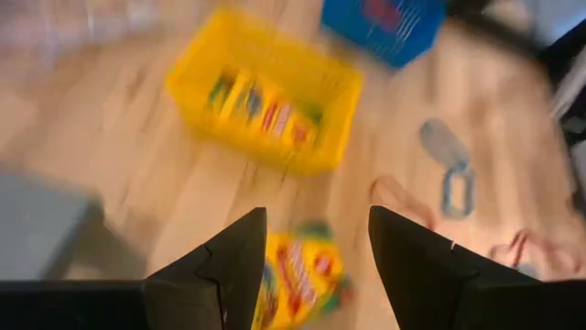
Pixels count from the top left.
| Gripper-view vertical move to the blue bin located at [414, 17] | Up |
| forward distance from the fingertips along the approach axis to the blue bin located at [414, 17] | 383 mm |
| fingertip aim correction toward the yellow bin located at [239, 47] | 67 mm left, then 68 mm up |
